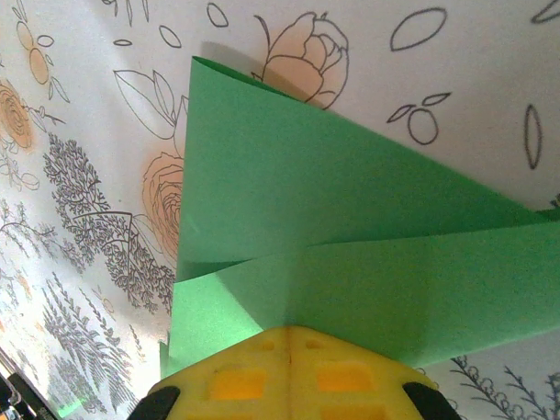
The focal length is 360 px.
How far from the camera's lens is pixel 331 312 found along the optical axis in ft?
0.261

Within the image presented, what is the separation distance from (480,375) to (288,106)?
2.42 inches

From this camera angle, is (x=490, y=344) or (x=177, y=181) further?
(x=177, y=181)

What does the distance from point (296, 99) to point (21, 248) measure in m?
0.226

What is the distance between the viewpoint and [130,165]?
0.110m

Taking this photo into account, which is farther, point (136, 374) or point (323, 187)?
point (136, 374)

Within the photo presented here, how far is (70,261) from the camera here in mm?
175

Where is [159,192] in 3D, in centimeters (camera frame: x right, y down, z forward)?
(-3.5, -0.5, 10.6)

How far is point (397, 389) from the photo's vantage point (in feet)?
0.198

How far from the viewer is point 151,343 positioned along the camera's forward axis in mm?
153

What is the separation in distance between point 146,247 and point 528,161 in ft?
0.366

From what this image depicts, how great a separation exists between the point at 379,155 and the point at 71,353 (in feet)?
0.861

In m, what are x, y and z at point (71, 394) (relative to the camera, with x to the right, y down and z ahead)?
(-0.170, 0.150, 0.293)

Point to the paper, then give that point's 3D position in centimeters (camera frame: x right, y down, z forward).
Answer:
[339,207], at (1.1, -0.1, 6.9)

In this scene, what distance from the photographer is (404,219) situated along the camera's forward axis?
0.062 metres

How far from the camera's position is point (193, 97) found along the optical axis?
81 millimetres

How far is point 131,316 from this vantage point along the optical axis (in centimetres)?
15.4

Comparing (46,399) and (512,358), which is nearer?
(512,358)
